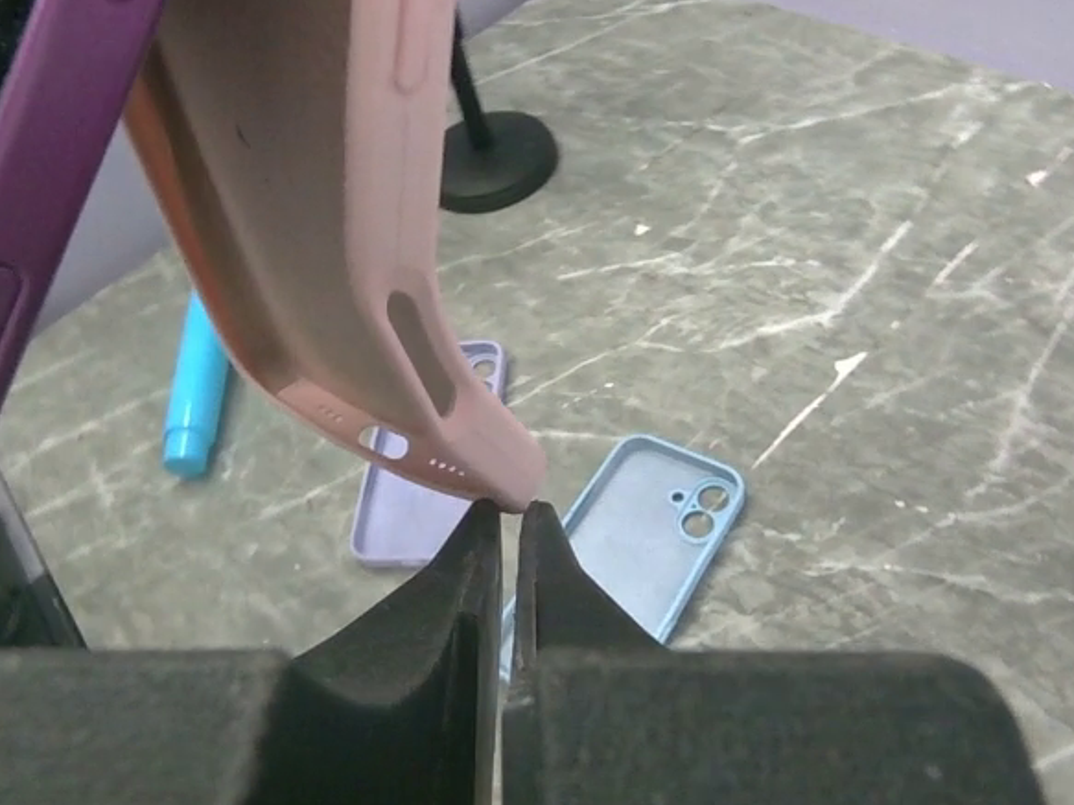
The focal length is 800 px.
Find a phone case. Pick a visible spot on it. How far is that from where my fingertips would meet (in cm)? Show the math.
Where the fingertips would meet: at (514, 519), depth ≈ 14.9 cm
Phone case: at (658, 505), depth ≈ 42.3 cm
Forward = object depth - fingertip depth = 42.3 - 14.9 = 27.4 cm
Right of the fingertips ≈ 6.6 cm
Down from the fingertips ≈ 2.8 cm
Total distance = sqrt(forward^2 + right^2 + down^2) = sqrt(27.4^2 + 6.6^2 + 2.8^2) = 28.3 cm
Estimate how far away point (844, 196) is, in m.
0.532
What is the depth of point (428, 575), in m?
0.105
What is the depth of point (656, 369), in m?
0.480
